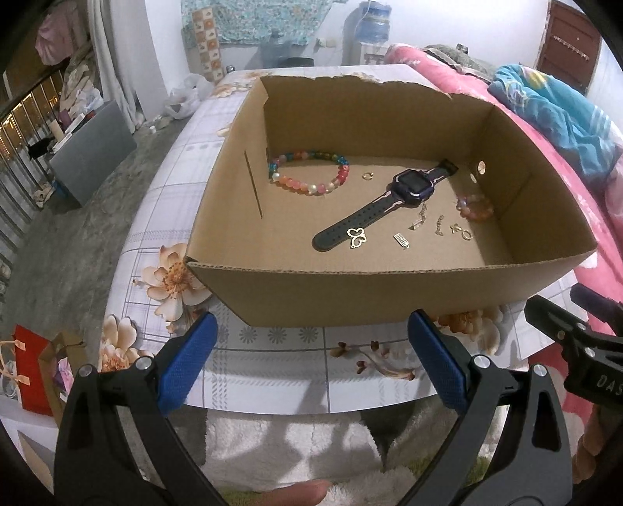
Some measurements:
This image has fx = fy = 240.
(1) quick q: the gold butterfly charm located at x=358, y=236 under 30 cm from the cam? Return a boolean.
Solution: true
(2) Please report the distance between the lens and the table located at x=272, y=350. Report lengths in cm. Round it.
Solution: 17 cm
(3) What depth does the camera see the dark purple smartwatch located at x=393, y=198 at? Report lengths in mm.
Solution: 241 mm
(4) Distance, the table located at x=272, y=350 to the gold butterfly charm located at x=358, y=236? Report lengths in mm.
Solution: 126 mm
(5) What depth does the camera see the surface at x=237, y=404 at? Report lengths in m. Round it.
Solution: 0.15 m
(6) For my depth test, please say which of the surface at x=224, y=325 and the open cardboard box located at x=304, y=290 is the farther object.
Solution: the surface at x=224, y=325
